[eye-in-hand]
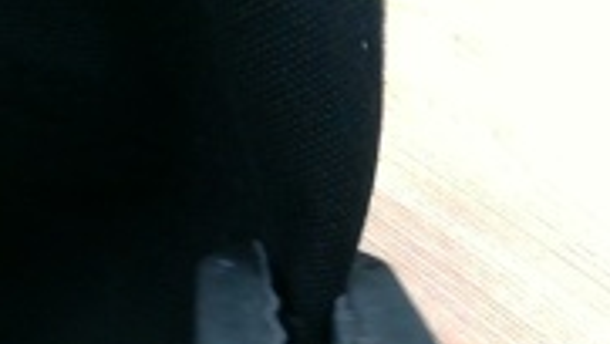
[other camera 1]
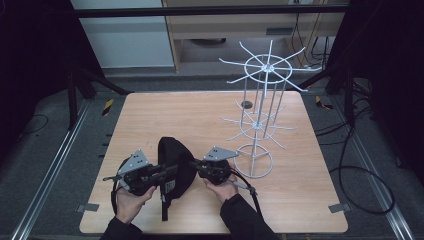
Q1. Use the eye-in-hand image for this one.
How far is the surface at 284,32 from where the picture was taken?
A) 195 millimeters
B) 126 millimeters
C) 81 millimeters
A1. C) 81 millimeters

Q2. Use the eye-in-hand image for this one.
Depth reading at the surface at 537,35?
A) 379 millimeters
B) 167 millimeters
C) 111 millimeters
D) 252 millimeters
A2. A) 379 millimeters

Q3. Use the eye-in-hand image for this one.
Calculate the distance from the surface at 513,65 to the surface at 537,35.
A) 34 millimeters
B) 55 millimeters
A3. A) 34 millimeters

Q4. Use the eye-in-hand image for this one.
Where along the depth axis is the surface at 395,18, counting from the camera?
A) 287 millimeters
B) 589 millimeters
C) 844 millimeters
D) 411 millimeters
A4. D) 411 millimeters

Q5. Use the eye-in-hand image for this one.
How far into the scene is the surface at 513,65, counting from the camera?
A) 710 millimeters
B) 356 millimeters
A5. B) 356 millimeters

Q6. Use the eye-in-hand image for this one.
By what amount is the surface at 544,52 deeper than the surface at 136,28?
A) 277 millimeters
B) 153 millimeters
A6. A) 277 millimeters

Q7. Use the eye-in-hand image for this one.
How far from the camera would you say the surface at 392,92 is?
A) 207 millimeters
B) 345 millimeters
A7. B) 345 millimeters

